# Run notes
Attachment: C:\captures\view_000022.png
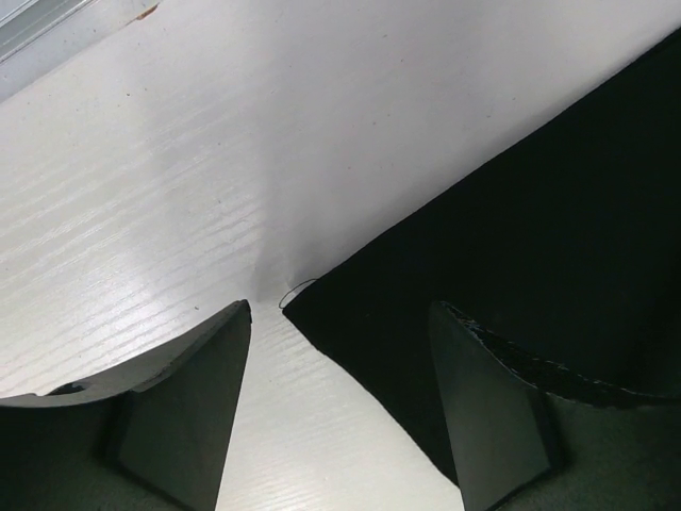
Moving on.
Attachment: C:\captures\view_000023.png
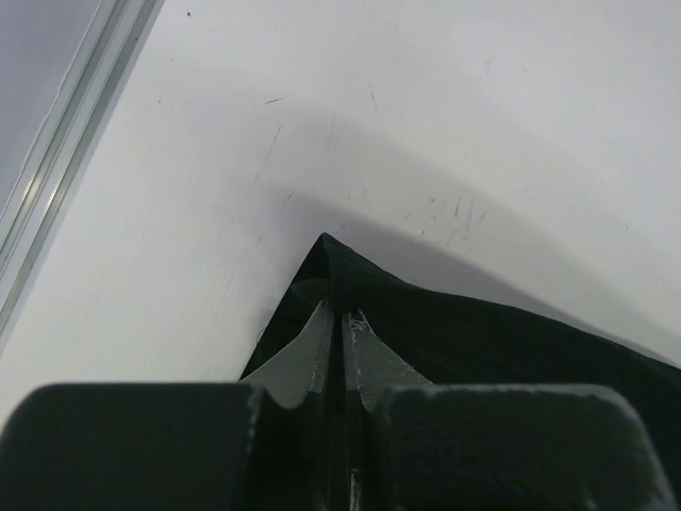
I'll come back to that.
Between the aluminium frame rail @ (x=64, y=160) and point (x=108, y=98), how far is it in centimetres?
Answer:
5.7 centimeters
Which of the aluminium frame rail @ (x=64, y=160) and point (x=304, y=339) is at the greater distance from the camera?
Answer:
the aluminium frame rail @ (x=64, y=160)
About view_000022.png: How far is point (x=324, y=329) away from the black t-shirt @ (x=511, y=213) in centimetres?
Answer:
7.8 centimeters
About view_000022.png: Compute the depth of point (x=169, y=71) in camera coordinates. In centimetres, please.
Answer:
13.0 centimeters
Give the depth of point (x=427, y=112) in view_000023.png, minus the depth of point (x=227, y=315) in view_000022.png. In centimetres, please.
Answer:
19.0 centimeters
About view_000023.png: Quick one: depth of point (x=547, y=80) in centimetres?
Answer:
31.9 centimeters
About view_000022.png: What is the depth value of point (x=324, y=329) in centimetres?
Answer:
15.9 centimeters
